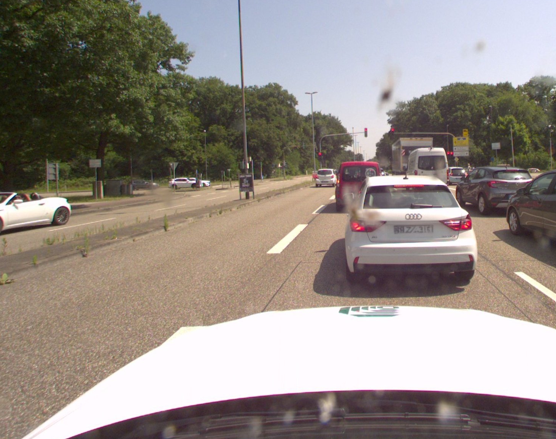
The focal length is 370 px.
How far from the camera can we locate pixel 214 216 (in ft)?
43.2

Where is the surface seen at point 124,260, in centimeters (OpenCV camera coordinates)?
(-249, 63, 729)

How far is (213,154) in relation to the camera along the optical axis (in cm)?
7834

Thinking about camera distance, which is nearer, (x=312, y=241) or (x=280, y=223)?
(x=312, y=241)

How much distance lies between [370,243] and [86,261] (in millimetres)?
5142

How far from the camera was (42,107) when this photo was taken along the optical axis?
21.4 m

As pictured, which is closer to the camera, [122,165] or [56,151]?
[56,151]

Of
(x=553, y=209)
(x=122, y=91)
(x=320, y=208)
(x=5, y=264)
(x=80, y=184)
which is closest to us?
(x=553, y=209)

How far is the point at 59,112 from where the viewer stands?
22937mm

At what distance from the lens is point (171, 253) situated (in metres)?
7.55

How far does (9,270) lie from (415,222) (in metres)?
5.85

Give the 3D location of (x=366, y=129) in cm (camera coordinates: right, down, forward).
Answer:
(1131, -1121, 4495)

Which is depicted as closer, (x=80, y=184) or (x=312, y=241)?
(x=312, y=241)

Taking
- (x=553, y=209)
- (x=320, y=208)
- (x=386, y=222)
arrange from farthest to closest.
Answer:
(x=320, y=208) > (x=553, y=209) > (x=386, y=222)

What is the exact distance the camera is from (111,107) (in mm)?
25542

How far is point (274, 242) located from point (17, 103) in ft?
62.7

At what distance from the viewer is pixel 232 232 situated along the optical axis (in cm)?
967

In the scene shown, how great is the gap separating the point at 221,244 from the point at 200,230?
84.1 inches

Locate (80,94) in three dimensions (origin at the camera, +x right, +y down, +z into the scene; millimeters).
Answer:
(-10225, -6781, 22117)

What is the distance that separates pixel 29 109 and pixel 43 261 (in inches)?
693

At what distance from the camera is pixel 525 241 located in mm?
6633

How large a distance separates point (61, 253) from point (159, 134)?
103 ft

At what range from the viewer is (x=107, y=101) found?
2384 centimetres
